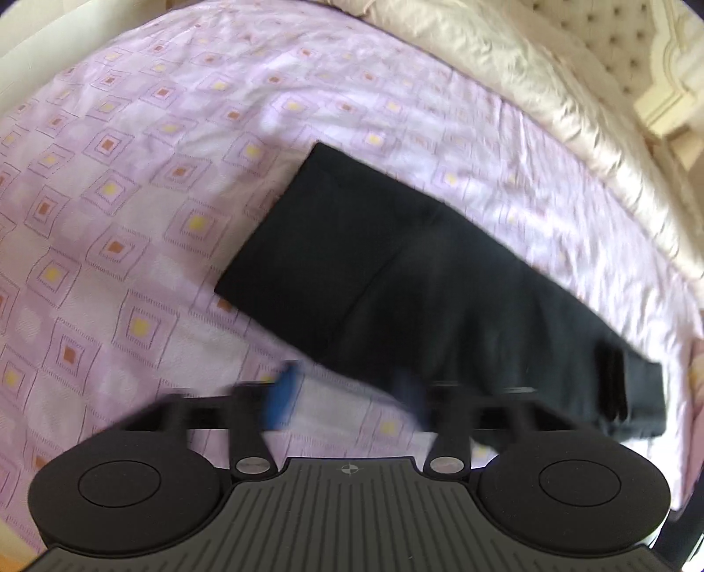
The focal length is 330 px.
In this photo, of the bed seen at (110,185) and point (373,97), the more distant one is point (373,97).
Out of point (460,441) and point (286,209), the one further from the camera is point (286,209).
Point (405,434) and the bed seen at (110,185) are 289 mm apart.
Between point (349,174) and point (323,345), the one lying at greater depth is point (349,174).
